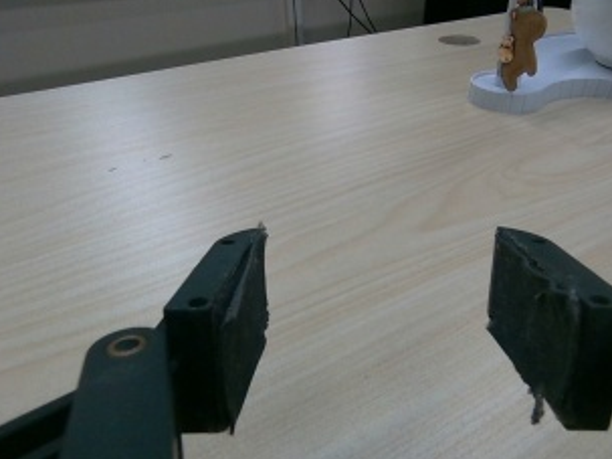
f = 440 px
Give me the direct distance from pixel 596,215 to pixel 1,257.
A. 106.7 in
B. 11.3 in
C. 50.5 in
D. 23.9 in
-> B. 11.3 in
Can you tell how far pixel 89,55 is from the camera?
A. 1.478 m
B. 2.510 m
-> A. 1.478 m
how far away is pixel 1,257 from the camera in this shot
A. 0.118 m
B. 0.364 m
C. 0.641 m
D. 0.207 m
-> D. 0.207 m
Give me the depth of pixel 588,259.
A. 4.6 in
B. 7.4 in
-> B. 7.4 in
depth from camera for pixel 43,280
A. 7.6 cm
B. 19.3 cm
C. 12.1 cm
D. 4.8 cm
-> B. 19.3 cm
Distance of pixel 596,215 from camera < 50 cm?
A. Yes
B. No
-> A. Yes
